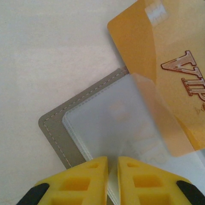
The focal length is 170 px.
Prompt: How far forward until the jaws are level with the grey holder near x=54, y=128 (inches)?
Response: 0.6 inches

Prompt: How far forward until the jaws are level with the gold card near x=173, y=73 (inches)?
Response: 0.5 inches

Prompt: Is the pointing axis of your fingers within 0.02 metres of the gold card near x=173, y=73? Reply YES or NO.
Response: NO

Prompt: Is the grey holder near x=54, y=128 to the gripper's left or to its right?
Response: left

